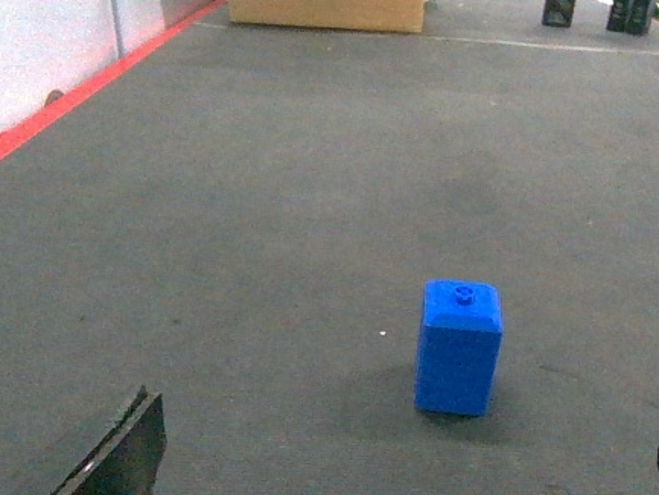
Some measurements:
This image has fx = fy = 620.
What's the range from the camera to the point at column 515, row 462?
Approximately 34.1cm.
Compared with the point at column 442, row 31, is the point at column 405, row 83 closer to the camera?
yes
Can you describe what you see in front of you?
I see a dark grey surface with a blue block standing on it, a dark gripper-like part at the lower left, a pale wall edged in red, and a tan box-like object and some dark objects in the background.
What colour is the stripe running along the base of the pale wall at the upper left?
Red.
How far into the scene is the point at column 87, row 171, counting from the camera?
That's 69.8cm.
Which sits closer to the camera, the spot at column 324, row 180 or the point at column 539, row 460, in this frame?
The point at column 539, row 460 is closest.
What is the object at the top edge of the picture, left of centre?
It is a tan, box-like object, cut off by the top of the picture.
